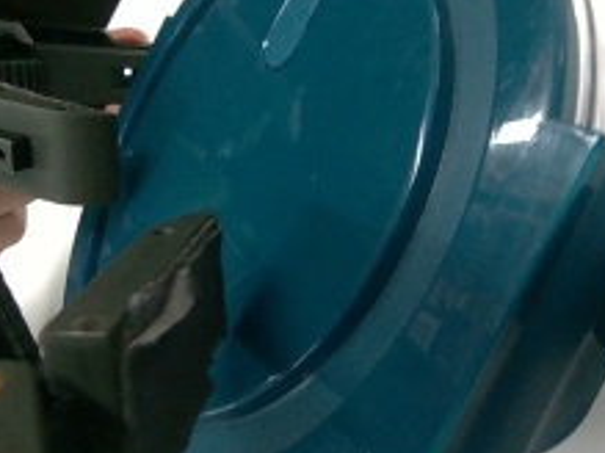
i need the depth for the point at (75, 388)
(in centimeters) Approximately 6.9 centimeters.
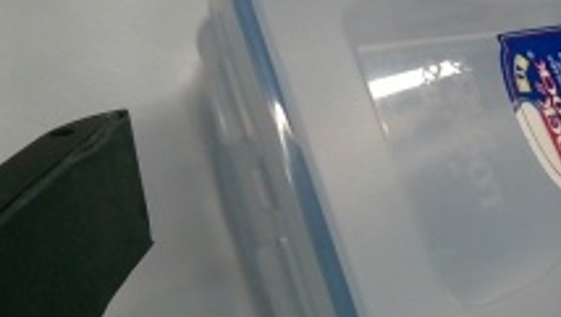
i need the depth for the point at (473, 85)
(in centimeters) Approximately 14.5 centimeters.
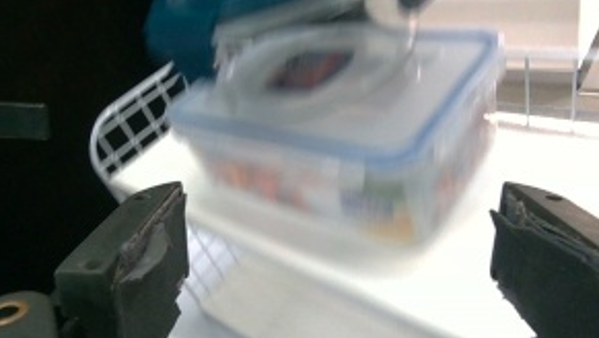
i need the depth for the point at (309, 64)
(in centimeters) Approximately 28.2 centimeters.
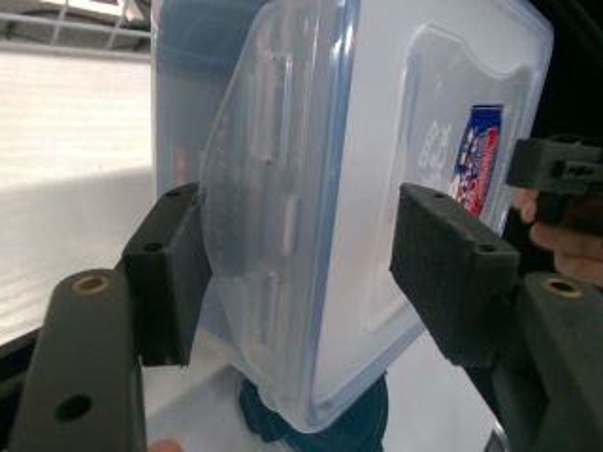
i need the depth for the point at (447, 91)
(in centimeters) Approximately 16.0 centimeters.
